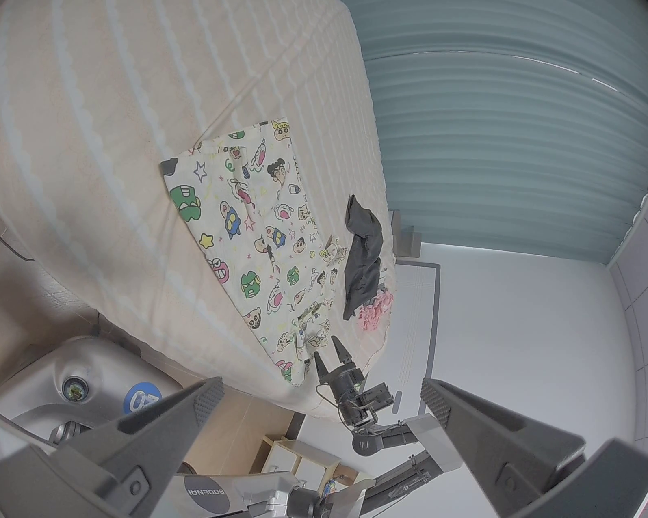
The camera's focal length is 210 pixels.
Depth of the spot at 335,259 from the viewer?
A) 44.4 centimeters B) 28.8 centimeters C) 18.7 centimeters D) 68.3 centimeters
D) 68.3 centimeters
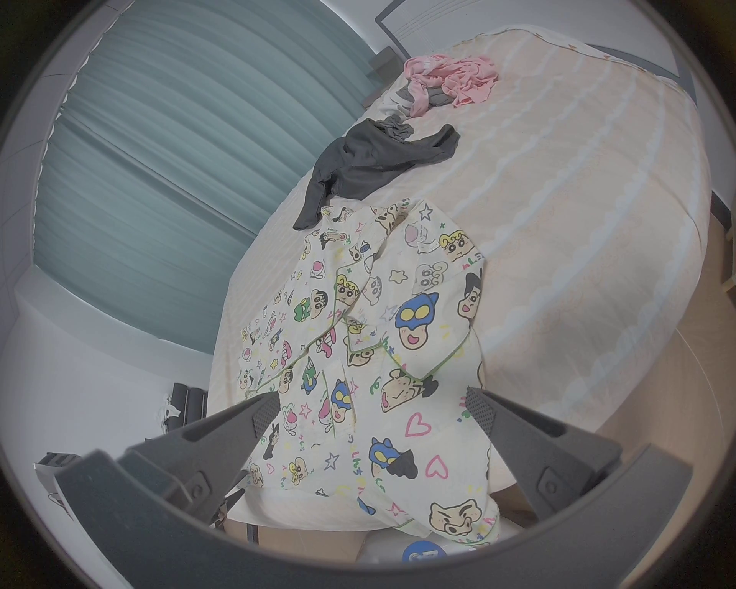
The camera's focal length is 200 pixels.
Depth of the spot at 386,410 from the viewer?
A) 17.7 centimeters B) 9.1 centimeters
A) 17.7 centimeters
